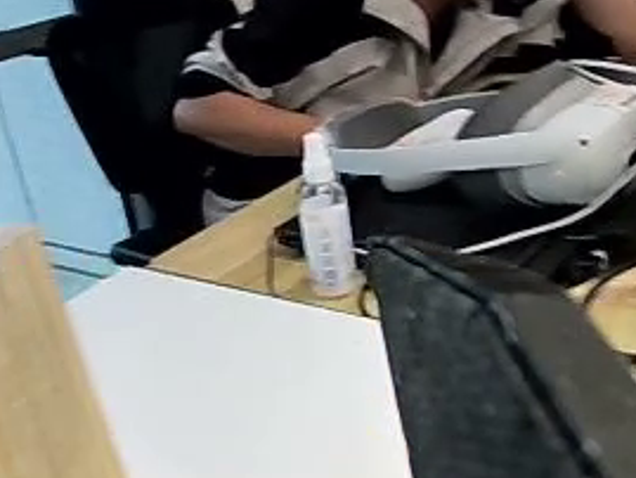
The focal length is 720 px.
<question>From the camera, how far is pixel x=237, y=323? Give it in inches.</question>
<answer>It's roughly 23.8 in from the lens.</answer>
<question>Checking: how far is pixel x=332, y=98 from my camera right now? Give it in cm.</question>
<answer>110.2 cm, roughly.</answer>
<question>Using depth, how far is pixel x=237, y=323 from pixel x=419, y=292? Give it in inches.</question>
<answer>That's roughly 20.7 in.</answer>
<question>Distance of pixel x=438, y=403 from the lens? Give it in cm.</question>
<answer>Roughly 8.2 cm.</answer>
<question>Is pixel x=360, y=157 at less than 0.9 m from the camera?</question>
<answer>Yes.</answer>
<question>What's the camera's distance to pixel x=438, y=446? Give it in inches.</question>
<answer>About 3.3 in from the camera.</answer>
